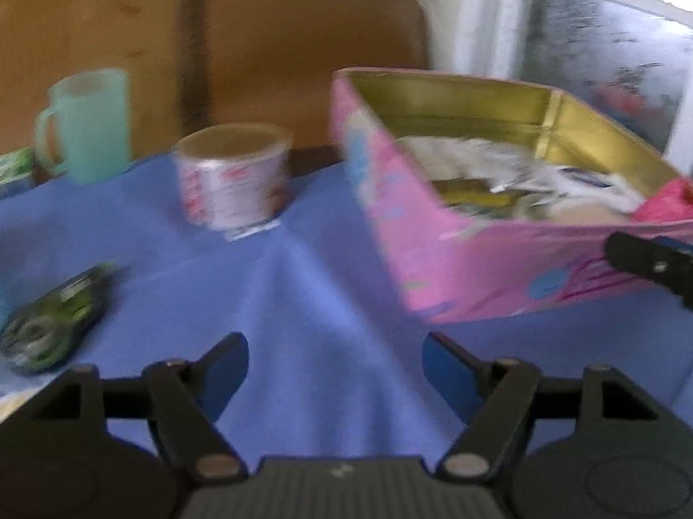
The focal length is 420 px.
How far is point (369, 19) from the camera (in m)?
0.498
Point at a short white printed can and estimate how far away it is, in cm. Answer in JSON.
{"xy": [233, 177], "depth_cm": 27.2}
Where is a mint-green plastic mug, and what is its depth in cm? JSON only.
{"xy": [87, 126], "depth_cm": 33.1}
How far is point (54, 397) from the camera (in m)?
0.072
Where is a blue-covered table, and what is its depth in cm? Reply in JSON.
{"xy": [309, 284], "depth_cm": 24.1}
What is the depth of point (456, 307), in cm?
22.0
